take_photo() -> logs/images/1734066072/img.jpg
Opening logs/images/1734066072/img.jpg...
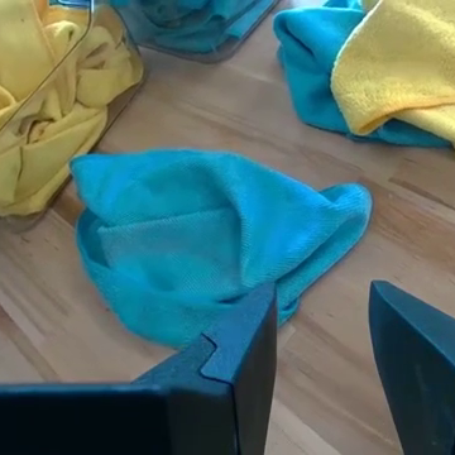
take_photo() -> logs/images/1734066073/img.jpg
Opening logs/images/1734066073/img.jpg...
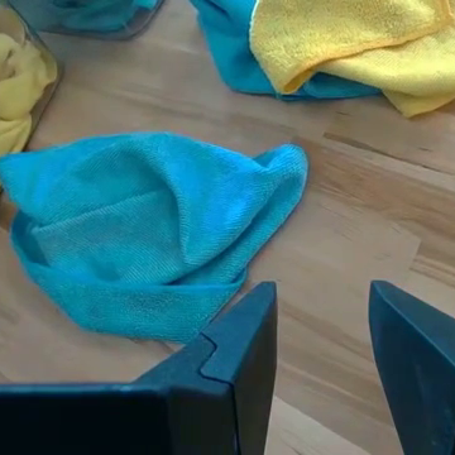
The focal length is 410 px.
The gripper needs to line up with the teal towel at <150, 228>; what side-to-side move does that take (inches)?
Left: 4.4 in

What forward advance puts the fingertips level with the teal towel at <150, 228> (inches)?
7.2 in

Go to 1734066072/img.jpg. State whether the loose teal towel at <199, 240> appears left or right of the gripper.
Left

